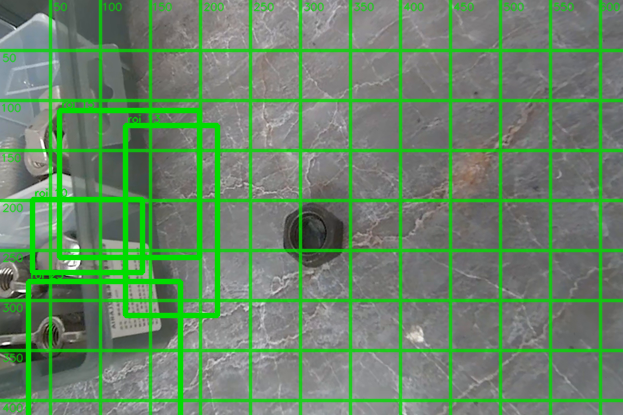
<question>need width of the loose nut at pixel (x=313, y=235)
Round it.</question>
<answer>2cm</answer>
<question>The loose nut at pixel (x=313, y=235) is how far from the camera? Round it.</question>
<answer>18cm</answer>
